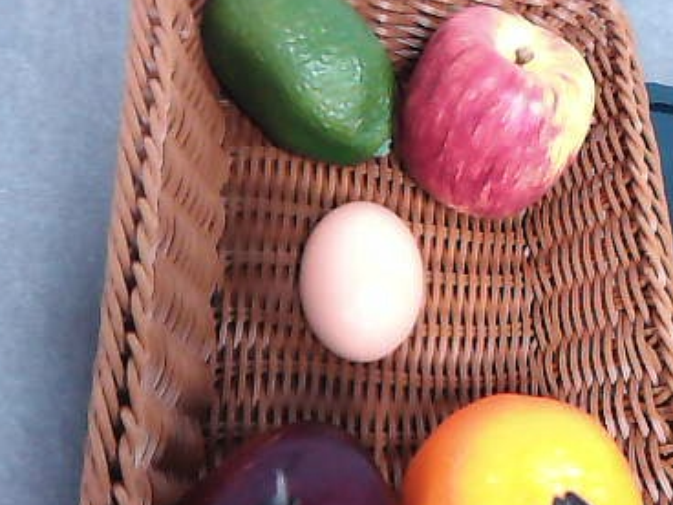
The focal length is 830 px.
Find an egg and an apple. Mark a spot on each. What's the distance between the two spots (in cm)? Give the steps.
Egg: at (363, 275), depth ~ 28.0 cm
Apple: at (496, 110), depth ~ 29.1 cm
Offset across the image ~ 7.4 cm
Depth offset = 29.1 - 28.0 = 1.1 cm
Straight-line distance = sqrt(offset across the image**2 + depth offset**2) = sqrt(7.4**2 + 1.1**2) = 7.5 cm
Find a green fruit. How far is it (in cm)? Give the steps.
Position in the image: (293, 55)
Edges: (248, 113), (356, 11)
Size in pixels = sqrt((356 - 248)**2 + (113 - 11)**2) = 149 px
Real size ~ 5.4 cm
Depth = focal length * real size / size in pixels = 830 * 5.4 / 149 = 30.1 cm
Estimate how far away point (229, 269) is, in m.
0.308
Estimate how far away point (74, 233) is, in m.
0.302
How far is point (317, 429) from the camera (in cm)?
24.2
